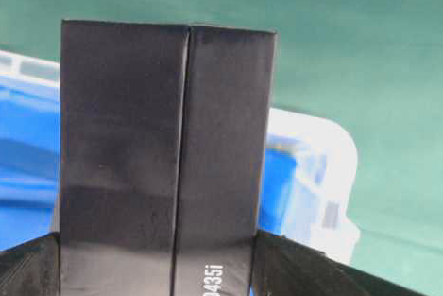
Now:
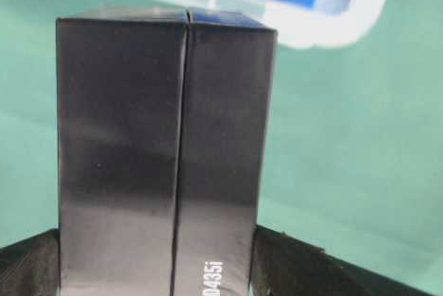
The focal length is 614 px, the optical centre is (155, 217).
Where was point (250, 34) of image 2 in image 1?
moved
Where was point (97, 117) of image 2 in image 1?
moved
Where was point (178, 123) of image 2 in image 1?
moved
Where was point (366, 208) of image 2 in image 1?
out of view
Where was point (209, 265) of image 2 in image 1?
moved
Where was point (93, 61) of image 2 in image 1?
moved
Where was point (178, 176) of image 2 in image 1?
moved
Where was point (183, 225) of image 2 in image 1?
moved
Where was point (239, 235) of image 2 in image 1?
moved
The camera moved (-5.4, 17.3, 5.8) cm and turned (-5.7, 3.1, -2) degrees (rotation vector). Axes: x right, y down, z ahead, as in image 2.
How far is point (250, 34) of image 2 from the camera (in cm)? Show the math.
Match in image 1: it moved, so can't triangulate
Estimated depth ≈ 13.4 cm
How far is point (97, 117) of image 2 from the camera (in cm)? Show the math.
Match in image 1: it moved, so can't triangulate
Estimated depth ≈ 13.7 cm
